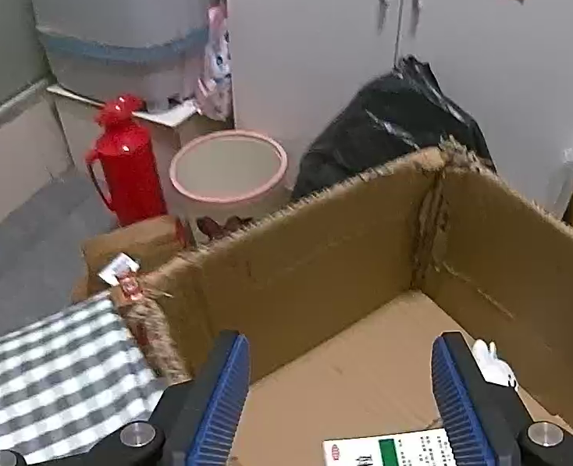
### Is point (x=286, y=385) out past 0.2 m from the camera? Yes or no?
yes

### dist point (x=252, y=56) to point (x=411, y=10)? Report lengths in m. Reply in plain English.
About 0.34 m apart.

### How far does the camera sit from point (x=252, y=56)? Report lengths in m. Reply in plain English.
The camera is 0.90 m from point (x=252, y=56).

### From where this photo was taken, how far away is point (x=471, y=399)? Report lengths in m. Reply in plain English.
I'd say 0.08 m.

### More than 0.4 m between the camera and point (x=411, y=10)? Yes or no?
yes

